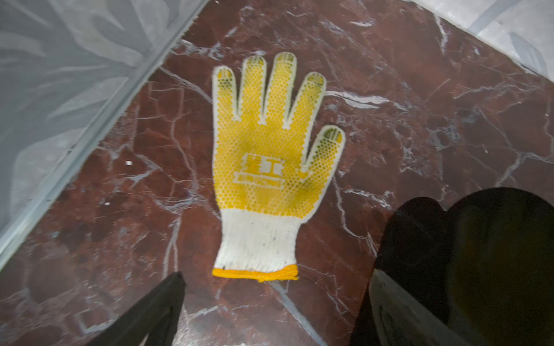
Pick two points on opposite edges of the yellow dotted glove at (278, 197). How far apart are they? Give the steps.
Physical size ≈ 22.9 cm
Edges: (278, 54), (279, 279)
Size in pixels = √((279 - 278)² + (279 - 54)²) = 225 px
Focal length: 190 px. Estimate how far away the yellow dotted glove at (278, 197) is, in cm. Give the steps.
Distance = focal length × physical size / size in pixels = 190 × 22.9 / 225 = 19.3 cm
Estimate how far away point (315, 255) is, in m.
0.197
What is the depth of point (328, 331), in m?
0.185
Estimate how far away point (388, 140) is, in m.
0.234
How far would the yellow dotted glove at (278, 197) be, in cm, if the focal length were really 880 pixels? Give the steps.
Distance = focal length × physical size / size in pixels = 880 × 22.9 / 225 = 89.6 cm
